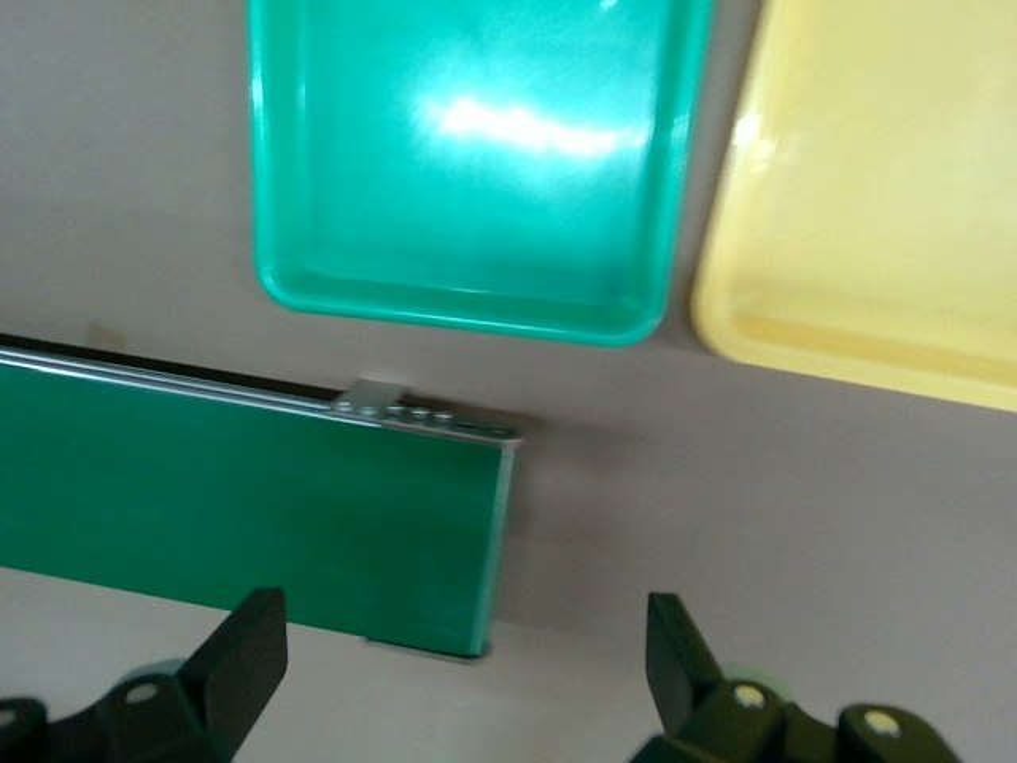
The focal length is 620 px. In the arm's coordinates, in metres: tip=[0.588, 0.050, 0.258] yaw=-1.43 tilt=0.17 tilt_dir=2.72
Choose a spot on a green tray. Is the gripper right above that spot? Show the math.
Green tray: pixel (471, 159)
Spot straight below the gripper: (526, 376)
Gap right in the image: about -0.032 m
Gap up in the image: about 0.136 m
Image right, in the arm's axes = (cos(yaw), sin(yaw)) = (cos(-1.43), sin(-1.43)) = (0.140, -0.990)
Image up, in the arm's axes = (-sin(yaw), cos(yaw)) = (0.990, 0.140)
Move = gap right * image right + gap up * image up = -0.032 * (0.140, -0.990) + 0.136 * (0.990, 0.140) = (0.130, 0.051) m
New position = tip + move = (0.588, 0.050) + (0.130, 0.051) = (0.718, 0.101) m
Length of the move = sqrt(0.130^2 + 0.051^2) = 0.140 m
Lined up (within 0.02 m)? 0.140 >= 0.02, so no
